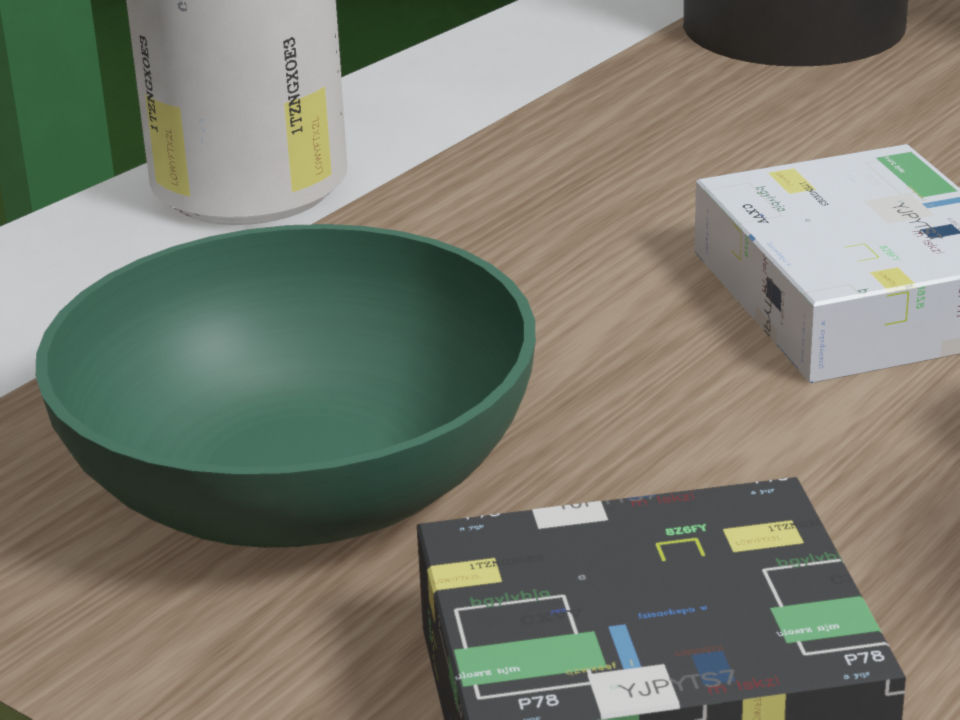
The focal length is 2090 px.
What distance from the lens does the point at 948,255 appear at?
601 mm

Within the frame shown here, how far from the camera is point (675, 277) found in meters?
0.65

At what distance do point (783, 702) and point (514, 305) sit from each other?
158mm

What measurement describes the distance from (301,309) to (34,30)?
55.05 inches

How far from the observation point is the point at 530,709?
42.6 cm

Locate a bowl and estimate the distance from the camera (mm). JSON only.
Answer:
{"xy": [288, 380], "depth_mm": 590}

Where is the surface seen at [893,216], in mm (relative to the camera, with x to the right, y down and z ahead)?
(124, -43, 624)

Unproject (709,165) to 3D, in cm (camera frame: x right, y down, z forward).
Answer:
(7.9, -6.7, 72.0)

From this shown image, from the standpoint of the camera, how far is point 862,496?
0.54 m

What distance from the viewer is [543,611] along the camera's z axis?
0.45 m

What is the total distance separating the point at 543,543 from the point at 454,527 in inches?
0.85

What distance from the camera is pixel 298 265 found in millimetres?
595

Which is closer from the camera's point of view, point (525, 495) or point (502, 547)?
point (502, 547)

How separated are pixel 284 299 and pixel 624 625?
0.19 meters

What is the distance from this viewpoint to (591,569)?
18.36 inches

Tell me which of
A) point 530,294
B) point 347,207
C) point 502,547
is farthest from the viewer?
point 347,207

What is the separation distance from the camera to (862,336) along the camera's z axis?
59.0 cm

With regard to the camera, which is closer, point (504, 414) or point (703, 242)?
point (504, 414)
